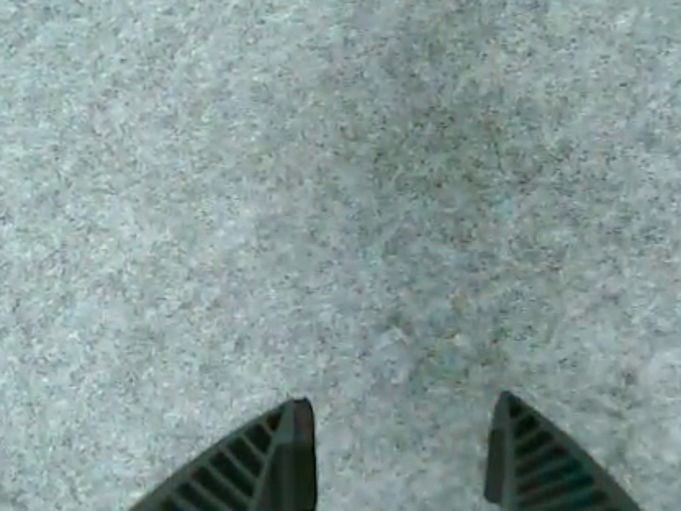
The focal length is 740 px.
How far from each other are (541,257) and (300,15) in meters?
0.122

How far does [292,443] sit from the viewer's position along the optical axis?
11.6cm

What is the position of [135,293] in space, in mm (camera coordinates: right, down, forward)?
(-73, 14, 264)

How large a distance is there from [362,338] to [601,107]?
4.40 inches

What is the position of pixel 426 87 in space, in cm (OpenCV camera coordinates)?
(3.0, -5.8, 26.2)

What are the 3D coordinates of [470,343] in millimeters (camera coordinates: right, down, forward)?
(43, 29, 244)

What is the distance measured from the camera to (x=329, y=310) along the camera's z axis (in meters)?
0.253

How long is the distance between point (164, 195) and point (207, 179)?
0.017 meters

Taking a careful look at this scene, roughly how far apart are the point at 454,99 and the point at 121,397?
0.511ft

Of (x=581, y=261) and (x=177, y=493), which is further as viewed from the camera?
(x=581, y=261)

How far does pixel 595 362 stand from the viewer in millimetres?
237

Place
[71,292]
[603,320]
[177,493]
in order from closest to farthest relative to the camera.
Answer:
[177,493], [603,320], [71,292]

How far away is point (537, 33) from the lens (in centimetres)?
25.9

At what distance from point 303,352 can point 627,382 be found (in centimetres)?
10.7

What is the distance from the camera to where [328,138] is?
0.264m

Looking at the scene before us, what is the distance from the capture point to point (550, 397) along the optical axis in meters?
0.237

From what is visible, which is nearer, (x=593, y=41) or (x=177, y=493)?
(x=177, y=493)

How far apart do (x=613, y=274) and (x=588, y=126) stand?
0.166 ft

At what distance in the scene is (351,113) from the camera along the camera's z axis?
0.264m

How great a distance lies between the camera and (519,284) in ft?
0.803

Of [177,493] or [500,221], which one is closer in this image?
[177,493]

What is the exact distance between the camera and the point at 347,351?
250mm

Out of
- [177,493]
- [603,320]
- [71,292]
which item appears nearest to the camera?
[177,493]
